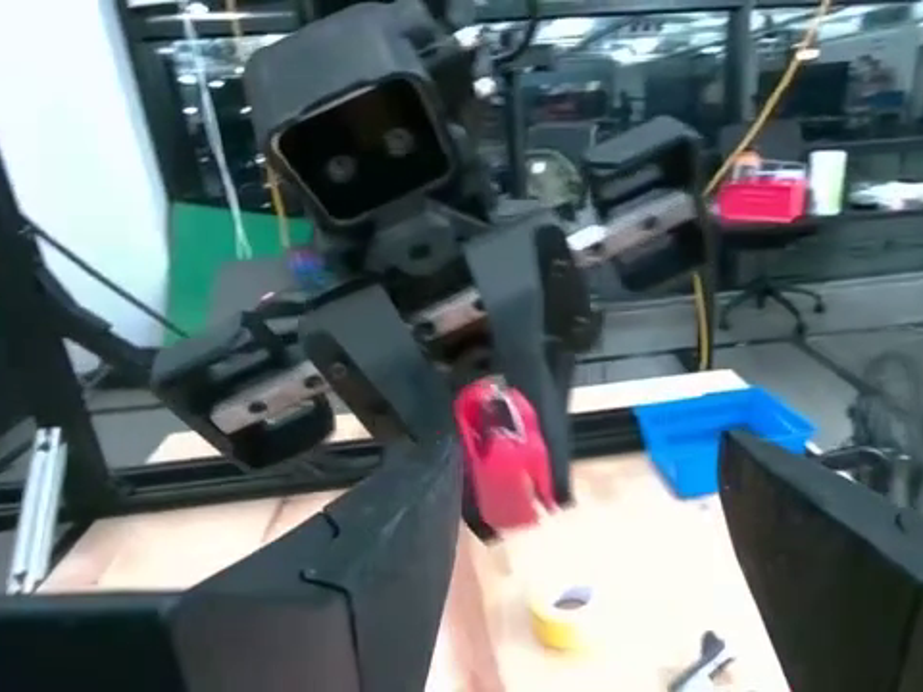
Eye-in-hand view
[INFO] jaw tips to the yellow tape roll forward along the gripper's pointing direction: 0.29 m
[INFO] Aim at the yellow tape roll image vertical direction: down
